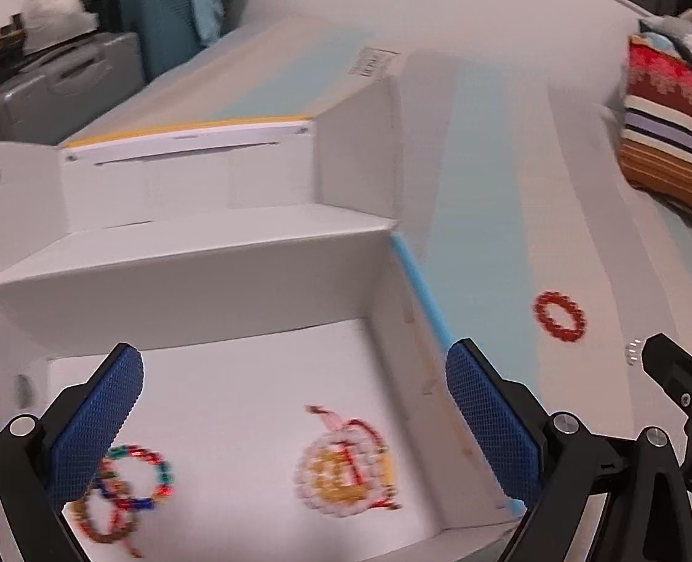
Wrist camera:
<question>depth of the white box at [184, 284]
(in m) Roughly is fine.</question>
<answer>0.27 meters.</answer>
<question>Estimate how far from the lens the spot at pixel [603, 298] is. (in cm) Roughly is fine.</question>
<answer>45 centimeters.</answer>
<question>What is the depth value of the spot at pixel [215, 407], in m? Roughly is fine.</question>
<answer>0.30 meters.</answer>
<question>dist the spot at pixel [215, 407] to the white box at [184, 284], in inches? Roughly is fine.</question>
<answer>4 inches.</answer>
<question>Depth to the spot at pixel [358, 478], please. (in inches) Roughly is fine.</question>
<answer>11 inches.</answer>
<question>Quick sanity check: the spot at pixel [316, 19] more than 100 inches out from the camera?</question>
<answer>No.</answer>
